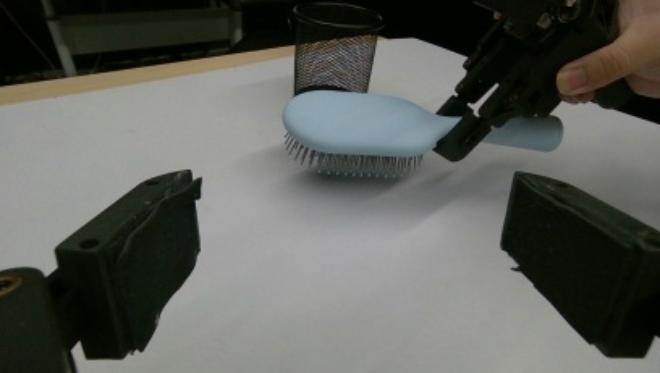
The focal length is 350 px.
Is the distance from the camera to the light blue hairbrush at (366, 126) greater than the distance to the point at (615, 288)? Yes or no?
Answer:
Yes.
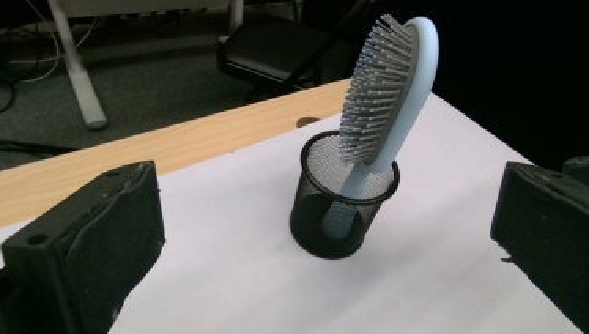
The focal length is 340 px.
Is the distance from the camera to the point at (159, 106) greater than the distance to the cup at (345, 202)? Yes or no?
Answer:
Yes.
